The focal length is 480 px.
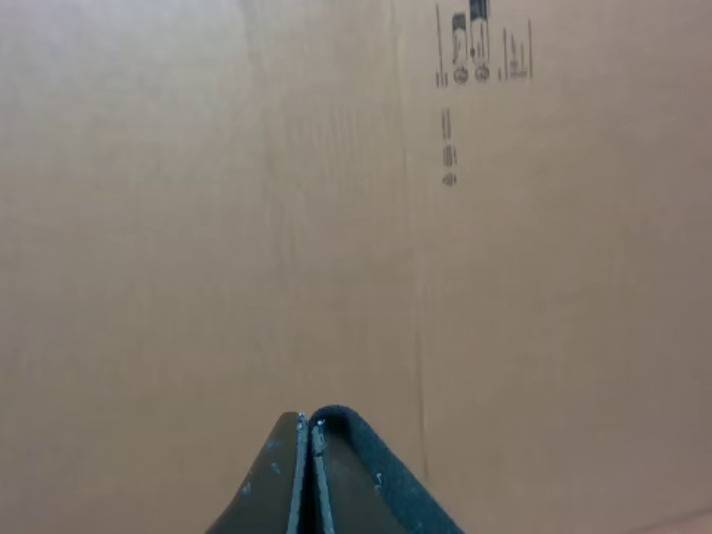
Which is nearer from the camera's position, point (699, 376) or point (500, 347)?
point (500, 347)

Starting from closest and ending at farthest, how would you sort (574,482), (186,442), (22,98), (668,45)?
(22,98) < (186,442) < (668,45) < (574,482)

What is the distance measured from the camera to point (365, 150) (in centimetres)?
47.7

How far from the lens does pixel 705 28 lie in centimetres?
57.3

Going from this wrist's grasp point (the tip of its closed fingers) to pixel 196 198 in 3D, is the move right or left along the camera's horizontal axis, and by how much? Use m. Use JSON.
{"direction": "left", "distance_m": 0.137}

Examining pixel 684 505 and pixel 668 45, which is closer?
pixel 668 45

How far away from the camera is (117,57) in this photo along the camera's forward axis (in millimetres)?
384

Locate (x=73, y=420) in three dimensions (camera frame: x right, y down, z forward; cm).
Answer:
(-27.0, 14.7, 43.5)

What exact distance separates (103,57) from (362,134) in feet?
0.781

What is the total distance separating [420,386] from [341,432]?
0.483 meters

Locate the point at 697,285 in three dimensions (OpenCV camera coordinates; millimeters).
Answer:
(423, 23, 634)

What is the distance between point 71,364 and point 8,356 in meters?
0.054

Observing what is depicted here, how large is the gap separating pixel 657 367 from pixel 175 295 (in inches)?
23.28

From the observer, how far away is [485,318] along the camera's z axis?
0.557 metres

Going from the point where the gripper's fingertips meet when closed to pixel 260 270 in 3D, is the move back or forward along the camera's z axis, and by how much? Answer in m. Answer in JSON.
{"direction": "forward", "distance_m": 0.370}

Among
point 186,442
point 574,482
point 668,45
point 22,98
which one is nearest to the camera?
point 22,98

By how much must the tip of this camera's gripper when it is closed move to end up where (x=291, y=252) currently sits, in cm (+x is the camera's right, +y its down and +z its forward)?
(-5.5, -4.8, 37.7)

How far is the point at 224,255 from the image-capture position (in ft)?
1.475

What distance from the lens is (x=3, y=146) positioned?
1.211 feet

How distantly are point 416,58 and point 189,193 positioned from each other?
0.255m

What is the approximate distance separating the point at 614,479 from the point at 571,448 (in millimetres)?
86

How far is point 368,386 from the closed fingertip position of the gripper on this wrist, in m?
0.445

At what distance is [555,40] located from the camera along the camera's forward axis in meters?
0.520

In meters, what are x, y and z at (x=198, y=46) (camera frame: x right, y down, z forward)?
(-0.136, -0.190, 0.403)

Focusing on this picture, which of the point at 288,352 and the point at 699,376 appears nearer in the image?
the point at 288,352

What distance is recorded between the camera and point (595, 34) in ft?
1.748

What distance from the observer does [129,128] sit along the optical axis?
39.8cm
